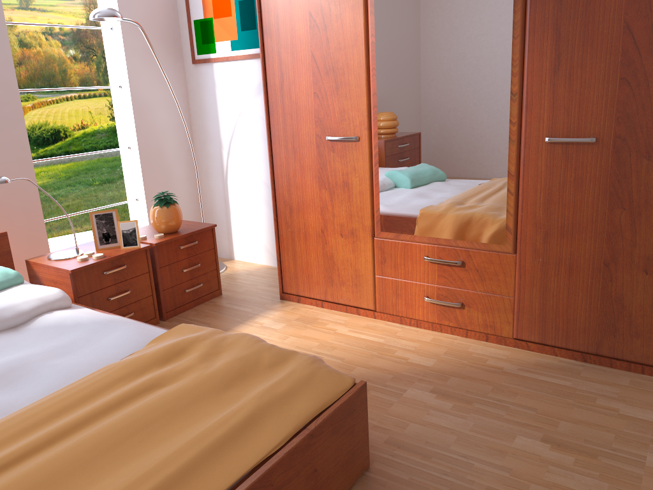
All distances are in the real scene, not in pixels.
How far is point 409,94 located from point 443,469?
1.52 meters

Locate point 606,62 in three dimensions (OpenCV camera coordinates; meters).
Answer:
(0.99, -0.65, 2.01)

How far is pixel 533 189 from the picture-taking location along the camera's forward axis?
226cm

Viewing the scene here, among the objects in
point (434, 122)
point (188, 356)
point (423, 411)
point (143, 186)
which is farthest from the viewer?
point (143, 186)

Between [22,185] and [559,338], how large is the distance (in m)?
2.74

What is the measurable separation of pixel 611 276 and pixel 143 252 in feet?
6.95

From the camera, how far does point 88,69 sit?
4.99 meters

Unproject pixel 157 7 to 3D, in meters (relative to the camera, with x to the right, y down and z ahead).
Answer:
(-1.06, -1.49, 3.56)

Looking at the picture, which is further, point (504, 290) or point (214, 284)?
point (214, 284)

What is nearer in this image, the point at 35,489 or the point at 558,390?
the point at 35,489

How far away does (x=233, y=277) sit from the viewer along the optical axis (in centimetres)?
361

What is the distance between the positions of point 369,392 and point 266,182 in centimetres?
184

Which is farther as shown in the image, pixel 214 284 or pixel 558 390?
pixel 214 284

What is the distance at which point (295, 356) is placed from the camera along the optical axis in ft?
5.91

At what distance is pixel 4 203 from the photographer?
2919 mm

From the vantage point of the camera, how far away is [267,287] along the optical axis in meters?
3.41

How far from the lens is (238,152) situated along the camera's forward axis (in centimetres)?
371

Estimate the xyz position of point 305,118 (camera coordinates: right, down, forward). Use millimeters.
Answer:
(-102, -622, 2791)

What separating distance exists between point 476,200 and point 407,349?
72 cm

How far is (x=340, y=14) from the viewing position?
8.33ft

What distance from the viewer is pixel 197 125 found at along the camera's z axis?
3.86 m

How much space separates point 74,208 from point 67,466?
4275 mm

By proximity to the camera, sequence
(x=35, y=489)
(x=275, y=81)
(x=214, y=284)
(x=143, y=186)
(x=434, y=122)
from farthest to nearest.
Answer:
(x=143, y=186) → (x=214, y=284) → (x=275, y=81) → (x=434, y=122) → (x=35, y=489)
